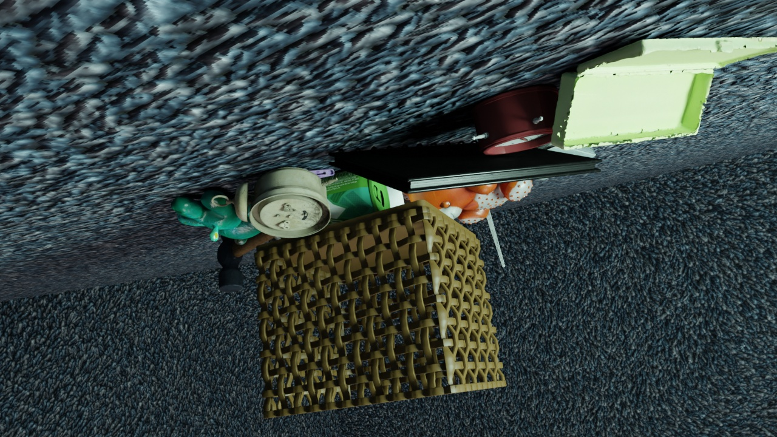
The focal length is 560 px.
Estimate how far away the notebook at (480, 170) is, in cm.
57.9
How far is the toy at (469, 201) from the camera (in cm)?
84.8
